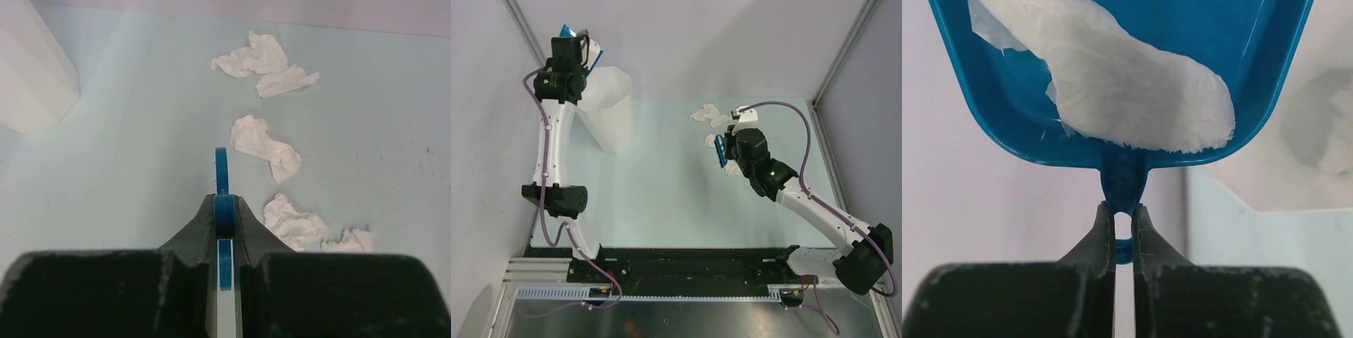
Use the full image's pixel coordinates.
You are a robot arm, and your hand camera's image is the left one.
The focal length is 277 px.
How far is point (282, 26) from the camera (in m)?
0.529
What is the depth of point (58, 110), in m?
0.467
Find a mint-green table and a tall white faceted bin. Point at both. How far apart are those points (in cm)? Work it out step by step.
Mint-green table: pixel (141, 162), depth ≈ 44.1 cm
Tall white faceted bin: pixel (33, 77), depth ≈ 39.6 cm
Difference across the image ≈ 18.9 cm
Depth difference = 44.1 - 39.6 = 4.5 cm
Straight-line distance = sqrt(difference across the image^2 + depth difference^2) = sqrt(18.9^2 + 4.5^2) = 19.4 cm
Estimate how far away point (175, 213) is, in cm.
40.7
